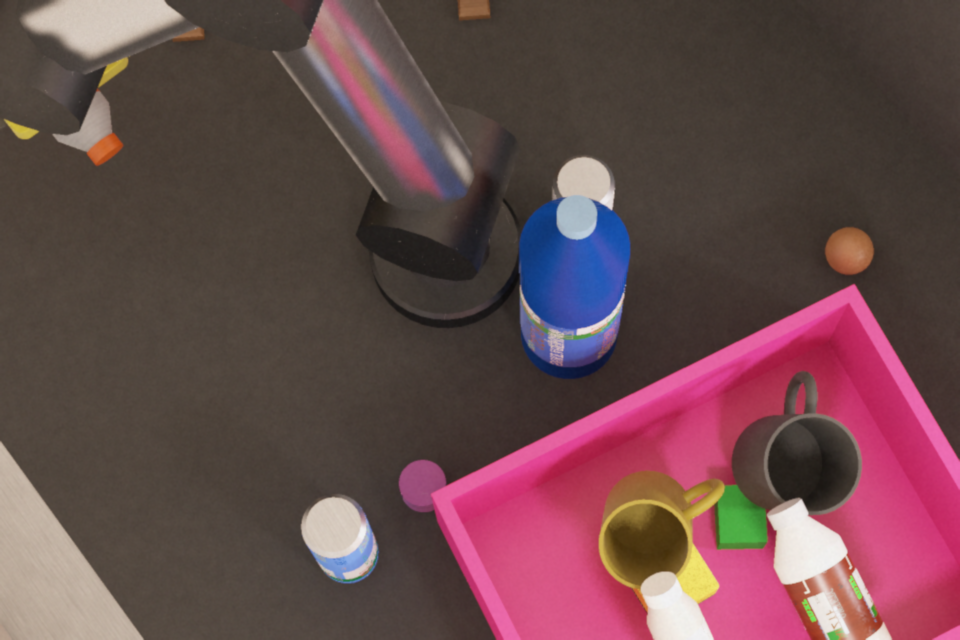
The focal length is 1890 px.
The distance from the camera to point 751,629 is 1.63 meters.
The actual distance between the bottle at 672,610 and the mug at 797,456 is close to 0.22 meters.
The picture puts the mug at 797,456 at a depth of 1.64 meters.
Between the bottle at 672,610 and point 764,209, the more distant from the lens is point 764,209.
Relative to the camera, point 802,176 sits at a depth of 1.76 meters.
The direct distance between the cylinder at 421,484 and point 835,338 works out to 0.39 meters.
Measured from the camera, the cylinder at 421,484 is 1.65 meters away.
